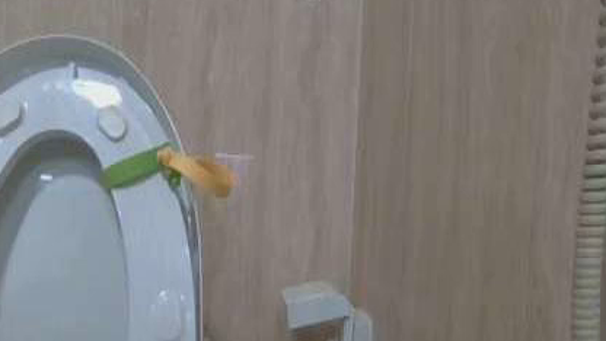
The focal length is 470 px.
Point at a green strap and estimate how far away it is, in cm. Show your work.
Position in the image: (143, 165)
Opposite edges: (104, 180), (158, 159)
Size in the image = sqrt((158 - 104)^2 + (180 - 159)^2) = 58 px
Physical size: about 7.1 cm
Distance from the camera = focal length * physical size / size in the image = 470 * 7.1 / 58 = 57.5 cm
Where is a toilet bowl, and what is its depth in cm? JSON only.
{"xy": [26, 303], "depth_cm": 60.6}
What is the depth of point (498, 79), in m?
0.504
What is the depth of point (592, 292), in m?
0.308
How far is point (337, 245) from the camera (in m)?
0.974
